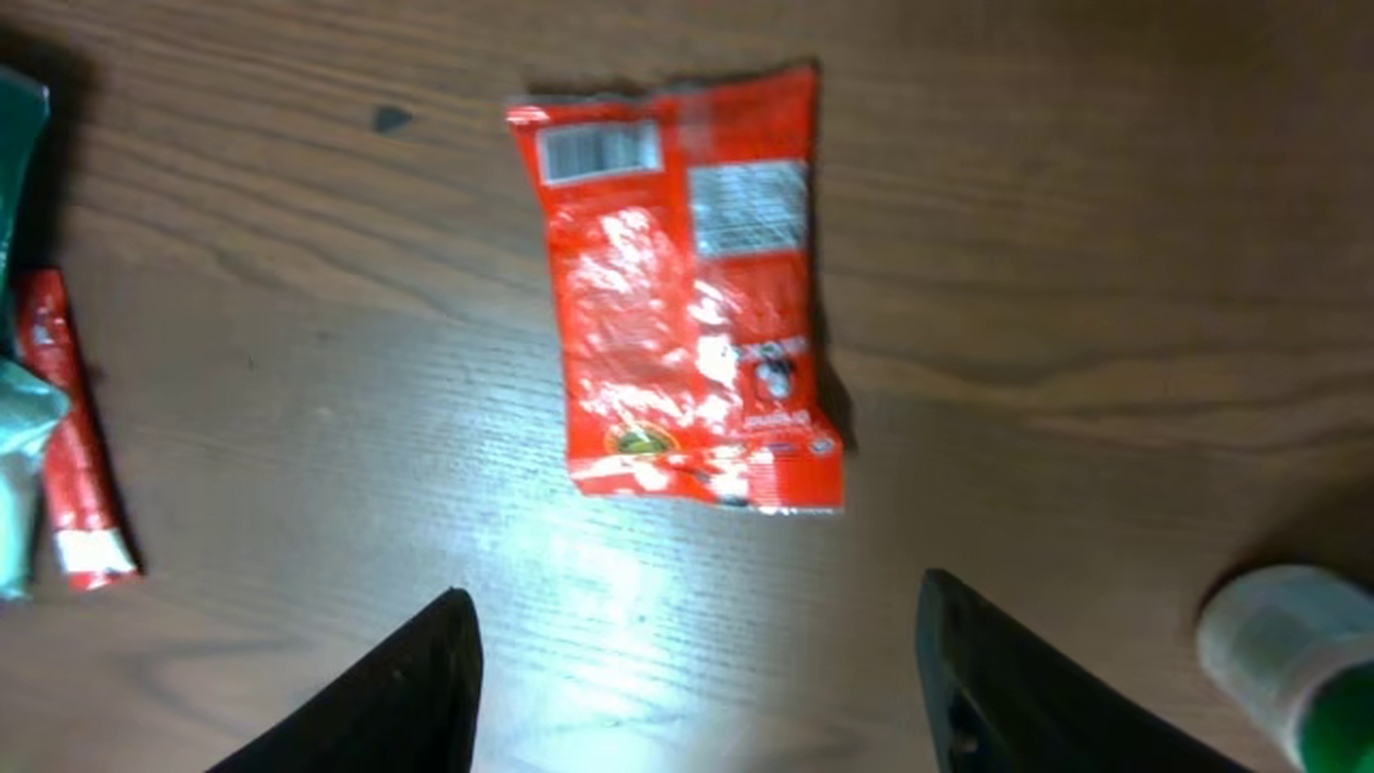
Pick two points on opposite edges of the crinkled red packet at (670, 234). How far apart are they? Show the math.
True size ≈ 15.7 cm
Opposite edges: (661, 93), (687, 496)
Size in pixels = √((687 − 661)² + (496 − 93)²) = 404 px
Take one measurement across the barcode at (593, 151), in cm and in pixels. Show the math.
True size ≈ 4.2 cm
Opposite edges: (542, 157), (657, 144)
Size in pixels = √((657 − 542)² + (157 − 144)²) = 116 px
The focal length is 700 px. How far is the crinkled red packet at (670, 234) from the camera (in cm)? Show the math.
Depth = focal length × true size / size in pixels = 700 × 15.7 / 404 = 27.2 cm
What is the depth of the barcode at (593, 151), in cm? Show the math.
Depth = focal length × true size / size in pixels = 700 × 4.2 / 116 = 25.3 cm
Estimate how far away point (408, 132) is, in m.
0.273
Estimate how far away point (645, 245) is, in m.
0.257
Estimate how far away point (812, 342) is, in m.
0.286
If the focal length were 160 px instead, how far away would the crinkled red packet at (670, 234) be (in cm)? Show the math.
Depth = focal length × true size / size in pixels = 160 × 15.7 / 404 = 6.2 cm
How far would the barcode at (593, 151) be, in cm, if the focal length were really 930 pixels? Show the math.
Depth = focal length × true size / size in pixels = 930 × 4.2 / 116 = 33.7 cm
